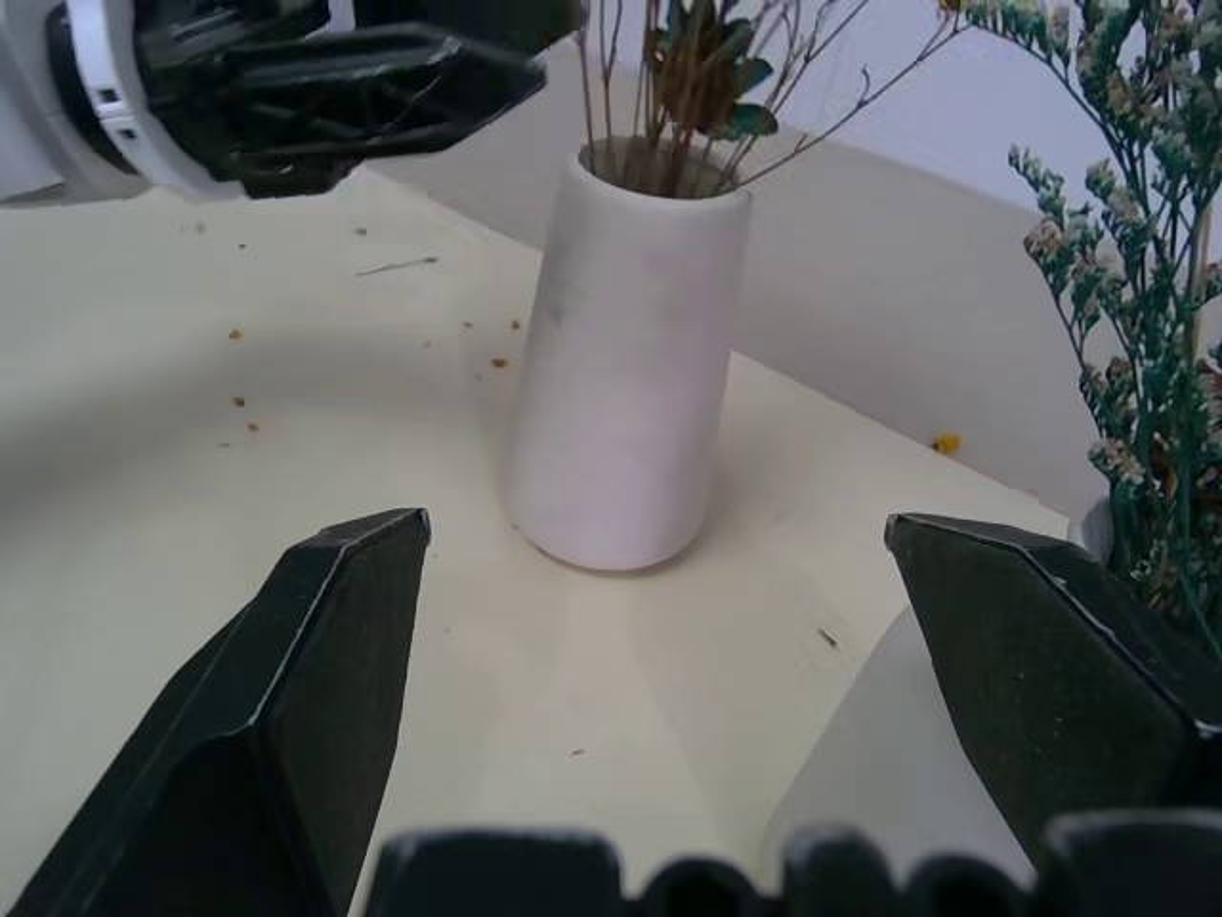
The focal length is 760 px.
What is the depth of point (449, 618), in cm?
26.6
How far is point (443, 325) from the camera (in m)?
0.402
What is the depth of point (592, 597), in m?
0.281
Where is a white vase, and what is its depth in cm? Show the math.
Location: (608, 476)
Endpoints: (528, 349), (724, 381)
Size in pixels = √((724 - 528)² + (381 - 349)²) = 199 px
Real size ≈ 6.8 cm
Depth = focal length × real size / size in pixels = 760 × 6.8 / 199 = 26.0 cm
